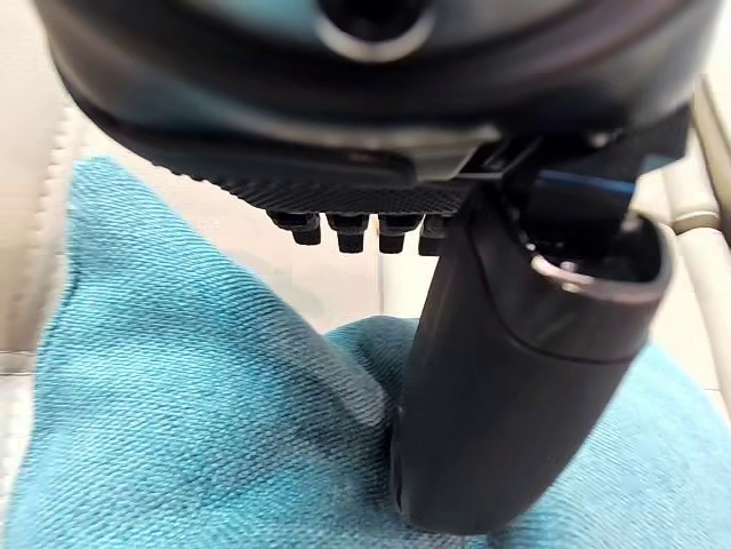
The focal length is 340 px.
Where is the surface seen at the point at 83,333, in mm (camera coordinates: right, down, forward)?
(-69, 10, 79)

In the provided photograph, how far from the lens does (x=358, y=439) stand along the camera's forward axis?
7.9 centimetres

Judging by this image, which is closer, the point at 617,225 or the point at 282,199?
the point at 617,225

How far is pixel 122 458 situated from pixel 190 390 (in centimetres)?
1.8

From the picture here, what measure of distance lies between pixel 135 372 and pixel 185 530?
34mm

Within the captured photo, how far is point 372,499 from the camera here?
0.08m

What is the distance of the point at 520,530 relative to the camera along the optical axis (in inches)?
3.28

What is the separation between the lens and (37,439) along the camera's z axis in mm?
77

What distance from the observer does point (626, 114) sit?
0.143 ft

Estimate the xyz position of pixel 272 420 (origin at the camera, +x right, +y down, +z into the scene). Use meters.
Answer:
(-0.024, 0.028, 0.075)

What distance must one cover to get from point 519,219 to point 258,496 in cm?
7.3

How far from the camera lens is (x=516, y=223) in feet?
0.16

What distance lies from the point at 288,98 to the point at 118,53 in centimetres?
2.1

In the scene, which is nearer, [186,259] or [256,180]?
[256,180]

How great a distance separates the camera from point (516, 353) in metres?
0.05

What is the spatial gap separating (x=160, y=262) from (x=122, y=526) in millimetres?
57

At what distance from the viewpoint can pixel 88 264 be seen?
8.3 centimetres

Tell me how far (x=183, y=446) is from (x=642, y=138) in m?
0.10

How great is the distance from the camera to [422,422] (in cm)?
6.6

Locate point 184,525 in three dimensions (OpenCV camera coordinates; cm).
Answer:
(-3.9, 4.6, 6.7)
